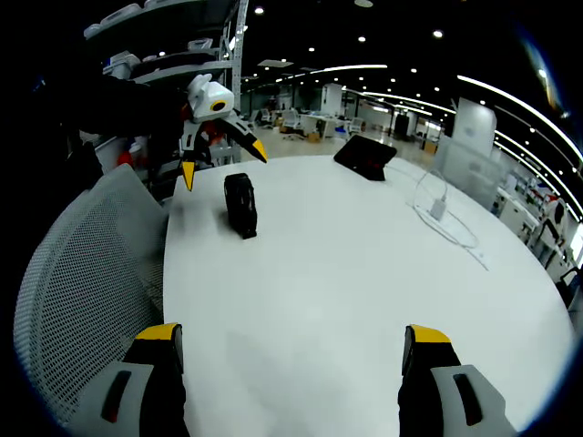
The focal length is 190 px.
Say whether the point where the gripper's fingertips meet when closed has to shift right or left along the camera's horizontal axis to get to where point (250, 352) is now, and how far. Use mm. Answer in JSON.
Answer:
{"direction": "left", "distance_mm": 48}

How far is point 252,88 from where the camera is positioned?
4600 millimetres

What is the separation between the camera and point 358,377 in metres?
0.15

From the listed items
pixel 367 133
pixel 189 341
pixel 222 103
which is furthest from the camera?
pixel 367 133

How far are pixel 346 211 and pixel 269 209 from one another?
0.16m

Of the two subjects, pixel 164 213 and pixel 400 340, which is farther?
pixel 164 213

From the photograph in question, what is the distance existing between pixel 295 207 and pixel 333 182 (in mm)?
181

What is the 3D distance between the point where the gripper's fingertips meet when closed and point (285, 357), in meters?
0.08

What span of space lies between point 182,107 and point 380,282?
0.43m

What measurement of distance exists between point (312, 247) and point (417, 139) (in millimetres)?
6319

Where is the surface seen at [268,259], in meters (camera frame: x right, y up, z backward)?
(-0.036, -0.040, -0.274)

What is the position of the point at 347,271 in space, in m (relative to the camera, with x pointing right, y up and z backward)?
(0.077, -0.056, -0.263)

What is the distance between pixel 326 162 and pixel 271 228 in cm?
44.8

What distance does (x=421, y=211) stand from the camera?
0.43m

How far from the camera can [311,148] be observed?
130.72 inches

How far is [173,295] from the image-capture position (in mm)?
208

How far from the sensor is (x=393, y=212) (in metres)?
0.41

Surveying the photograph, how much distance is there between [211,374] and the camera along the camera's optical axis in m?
0.14

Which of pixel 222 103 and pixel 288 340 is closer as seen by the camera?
pixel 288 340

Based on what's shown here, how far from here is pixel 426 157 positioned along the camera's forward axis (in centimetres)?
377.1

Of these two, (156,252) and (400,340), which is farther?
(156,252)

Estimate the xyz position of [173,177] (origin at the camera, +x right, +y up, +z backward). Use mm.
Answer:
(-694, 320, -932)

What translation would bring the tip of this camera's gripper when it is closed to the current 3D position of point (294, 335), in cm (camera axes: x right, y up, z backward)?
(-0.2, -5.0, -6.1)

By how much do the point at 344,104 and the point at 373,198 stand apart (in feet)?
18.93

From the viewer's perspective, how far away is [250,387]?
0.14 meters

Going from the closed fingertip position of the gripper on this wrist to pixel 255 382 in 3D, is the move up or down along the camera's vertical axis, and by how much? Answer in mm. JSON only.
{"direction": "down", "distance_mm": 82}

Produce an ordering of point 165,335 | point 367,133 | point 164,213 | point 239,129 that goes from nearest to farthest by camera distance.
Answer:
point 165,335 → point 239,129 → point 164,213 → point 367,133
